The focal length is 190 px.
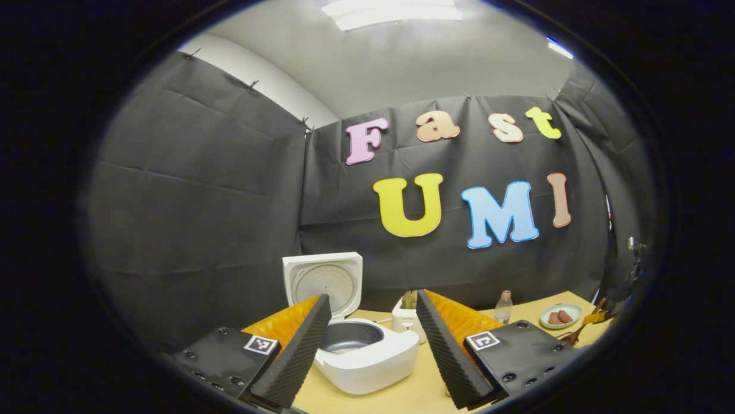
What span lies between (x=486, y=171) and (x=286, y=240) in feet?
3.949

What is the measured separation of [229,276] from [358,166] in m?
0.992

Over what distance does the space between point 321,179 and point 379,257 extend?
2.288 feet

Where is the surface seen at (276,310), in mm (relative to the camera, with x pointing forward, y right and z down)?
(837, -522, 664)

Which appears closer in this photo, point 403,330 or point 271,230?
point 403,330

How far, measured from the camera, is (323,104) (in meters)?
2.679

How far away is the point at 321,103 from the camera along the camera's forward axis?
263.2 centimetres

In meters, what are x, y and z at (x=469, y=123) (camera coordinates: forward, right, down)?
(0.858, 0.567, -0.535)

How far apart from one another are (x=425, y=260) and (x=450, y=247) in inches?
5.37

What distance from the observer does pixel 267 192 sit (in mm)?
1001

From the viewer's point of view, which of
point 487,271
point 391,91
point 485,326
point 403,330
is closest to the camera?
point 485,326

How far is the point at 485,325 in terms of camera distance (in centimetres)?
7.3

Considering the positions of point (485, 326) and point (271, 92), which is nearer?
point (485, 326)

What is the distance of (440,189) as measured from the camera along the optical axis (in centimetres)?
87.6

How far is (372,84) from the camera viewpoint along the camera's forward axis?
215.8 centimetres

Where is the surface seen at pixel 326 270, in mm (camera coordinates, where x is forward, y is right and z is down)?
(527, -123, 214)

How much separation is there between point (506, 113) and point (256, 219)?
1568mm

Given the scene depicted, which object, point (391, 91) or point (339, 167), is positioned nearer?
point (339, 167)

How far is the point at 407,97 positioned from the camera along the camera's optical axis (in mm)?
2298

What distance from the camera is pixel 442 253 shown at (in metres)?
0.809

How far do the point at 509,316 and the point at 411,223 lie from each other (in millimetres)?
644

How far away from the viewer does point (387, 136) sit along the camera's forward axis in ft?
3.604

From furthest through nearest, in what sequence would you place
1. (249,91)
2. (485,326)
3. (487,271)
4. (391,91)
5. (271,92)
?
(391,91) > (271,92) > (249,91) > (487,271) > (485,326)
